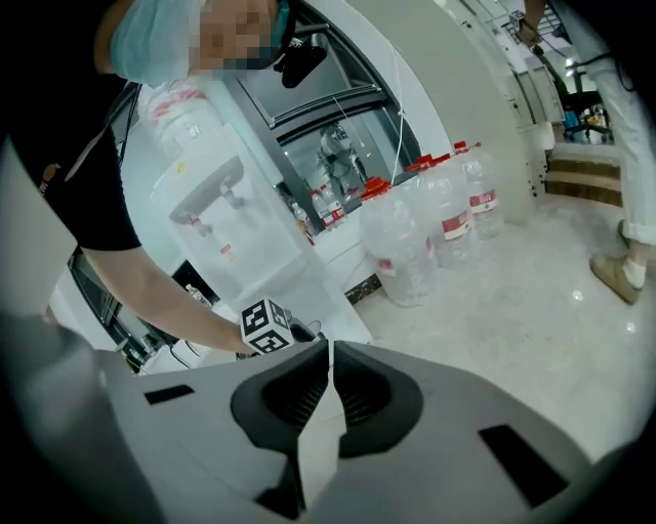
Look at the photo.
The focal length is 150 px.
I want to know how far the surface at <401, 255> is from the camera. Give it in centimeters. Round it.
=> 53 centimeters
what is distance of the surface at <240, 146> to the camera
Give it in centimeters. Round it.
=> 29 centimeters
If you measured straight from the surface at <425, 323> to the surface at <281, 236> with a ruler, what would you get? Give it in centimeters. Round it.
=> 59 centimeters
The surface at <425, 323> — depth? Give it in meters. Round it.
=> 0.51 meters
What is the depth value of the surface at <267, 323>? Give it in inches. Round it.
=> 9 inches
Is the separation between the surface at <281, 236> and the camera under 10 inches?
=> no
